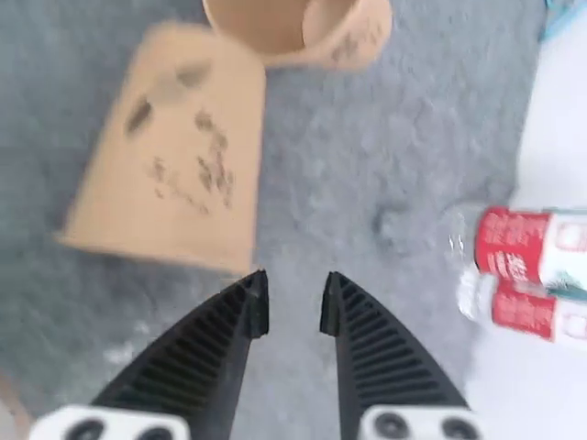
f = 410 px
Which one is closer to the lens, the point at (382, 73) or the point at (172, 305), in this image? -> point at (172, 305)
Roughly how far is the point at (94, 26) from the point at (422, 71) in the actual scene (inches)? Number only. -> 9.1
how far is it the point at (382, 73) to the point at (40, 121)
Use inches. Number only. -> 8.2
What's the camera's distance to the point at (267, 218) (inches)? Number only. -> 9.2
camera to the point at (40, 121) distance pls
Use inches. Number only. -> 6.2
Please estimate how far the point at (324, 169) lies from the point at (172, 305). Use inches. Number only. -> 4.7
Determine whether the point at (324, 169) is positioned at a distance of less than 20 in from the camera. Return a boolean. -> true
